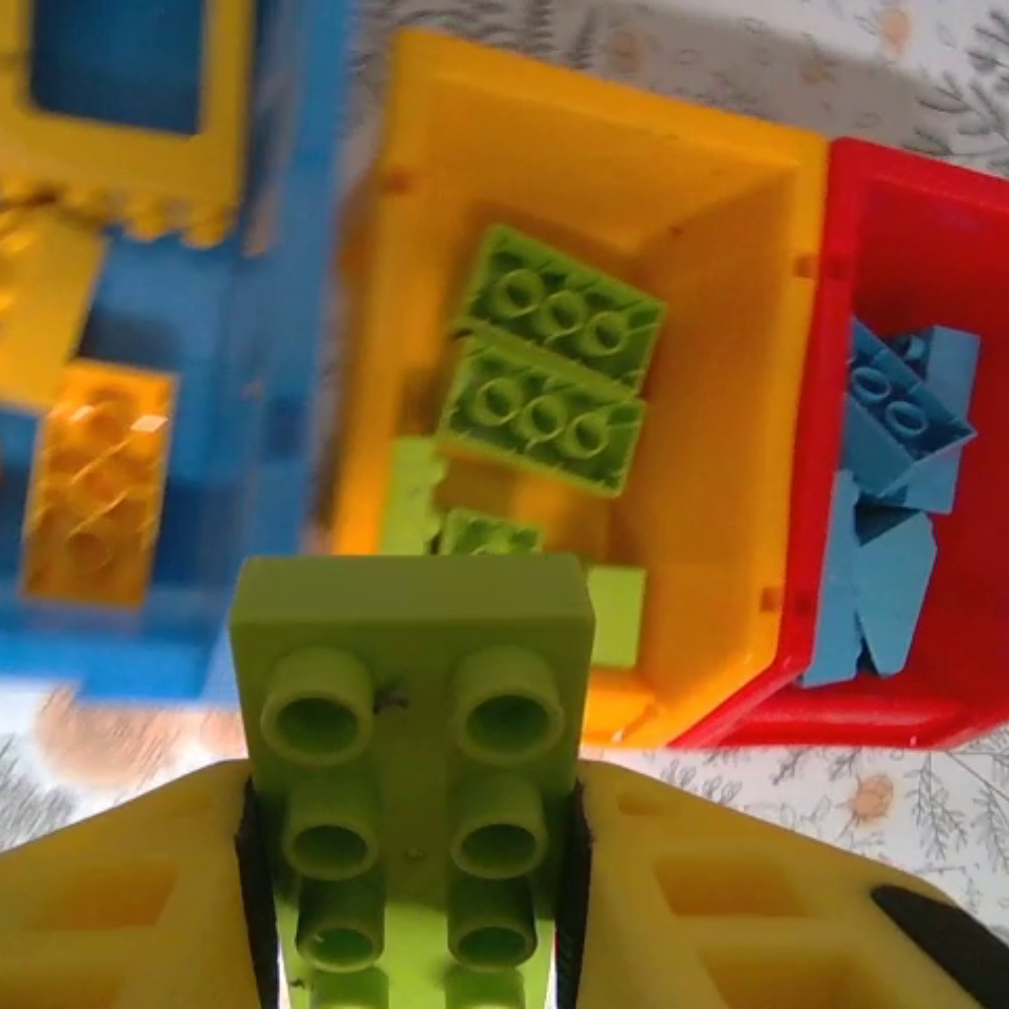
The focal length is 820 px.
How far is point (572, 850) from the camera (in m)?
0.075
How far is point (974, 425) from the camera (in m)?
0.282
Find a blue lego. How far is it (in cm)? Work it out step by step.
Pixel: (898, 551)
Endpoints: (895, 509), (895, 671)
Size in pixels = 671 - 509 = 162 px
Actual size ≈ 5.6 cm
Distance from the camera = focal length · actual size / size in pixels = 820 · 5.6 / 162 = 28.3 cm
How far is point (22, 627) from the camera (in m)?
0.195
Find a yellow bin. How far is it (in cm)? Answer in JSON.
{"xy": [692, 200], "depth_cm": 23.5}
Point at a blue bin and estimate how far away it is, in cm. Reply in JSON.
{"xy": [104, 57], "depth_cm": 23.4}
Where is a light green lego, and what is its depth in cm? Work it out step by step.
Pixel: (413, 688)
Endpoints: (255, 781), (574, 781)
Size in pixels = 574 - 255 = 319 px
Actual size ≈ 3.1 cm
Distance from the camera = focal length · actual size / size in pixels = 820 · 3.1 / 319 = 8.0 cm
